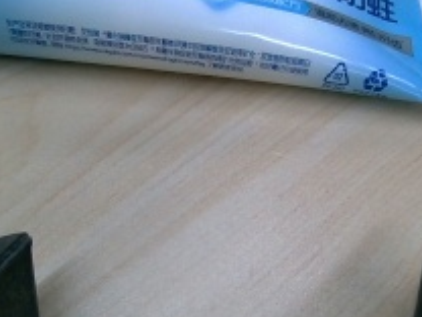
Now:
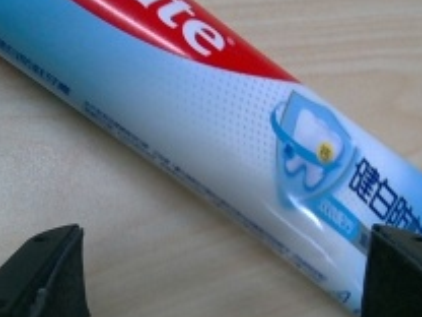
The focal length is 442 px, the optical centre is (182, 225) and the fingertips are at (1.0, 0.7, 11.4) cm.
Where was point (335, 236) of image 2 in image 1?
[286, 16]
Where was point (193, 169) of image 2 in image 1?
[121, 25]
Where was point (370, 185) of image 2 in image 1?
out of view
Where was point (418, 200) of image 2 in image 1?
out of view
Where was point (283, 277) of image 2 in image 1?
[282, 104]
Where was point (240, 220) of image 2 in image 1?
[191, 52]
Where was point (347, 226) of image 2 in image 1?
[293, 4]
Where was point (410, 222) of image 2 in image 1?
out of view
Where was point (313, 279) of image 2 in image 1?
[300, 77]
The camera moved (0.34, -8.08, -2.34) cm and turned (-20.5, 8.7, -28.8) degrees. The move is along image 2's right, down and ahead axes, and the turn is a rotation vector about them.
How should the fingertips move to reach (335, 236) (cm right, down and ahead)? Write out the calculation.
In image 1: (286, 16)
Lens distortion: small
Corrected for the turn = (286, 16) rotated by (20.5, -8.7, 28.8) degrees = (384, -118)
Disparity in y = -118 - 236 = -354 px
Pixels from centre = -118 - 225 = -343 px
Depth = (focal length * move down - pixels from centre * move ahead) / disparity = (442 * (-8.08) - (-343) * (-2.34)) / (-354) = (-3571.36 - 802.62) / (-354) = -4373.98 / (-354) = 12.4 cm
Right of the camera = (x - centre x) * depth / focal length = (335 - 182) * 12.4 / 442 = 4.3 cm
Down from the camera = (y - centre y) * depth / focal length = (236 - 225) * 12.4 / 442 = 0.3 cm
From the fingertips = (right, down, depth) - fingertips = (4.3, 0.3, 12.4) - (1.0, 0.7, 11.4) = (3.3, -0.4, 1.0) cm
Is that point where the fingertips would close? maybe
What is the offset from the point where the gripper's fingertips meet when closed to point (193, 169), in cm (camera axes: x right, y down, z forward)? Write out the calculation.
In image 1: (121, 25)
Lens distortion: small
Corrected for the turn = (121, 25) rotated by (20.5, -8.7, 28.8) degrees = (211, -241)
Disparity in y = -241 - 169 = -410 px
Pixels from centre = -241 - 225 = -466 px
Depth = (focal length * move down - pixels from centre * move ahead) / disparity = (442 * (-8.08) - (-466) * (-2.34)) / (-410) = (-3571.36 - 1090.44) / (-410) = -4661.8 / (-410) = 11.4 cm
Right of the camera = (x - centre x) * depth / focal length = (193 - 182) * 11.4 / 442 = 0.3 cm
Down from the camera = (y - centre y) * depth / focal length = (169 - 225) * 11.4 / 442 = -1.4 cm
From the fingertips = (right, down, depth) - fingertips = (0.3, -1.4, 11.4) - (1.0, 0.7, 11.4) = (-0.7, -2.1, 0.0) cm
Is that point where the fingertips would close? no
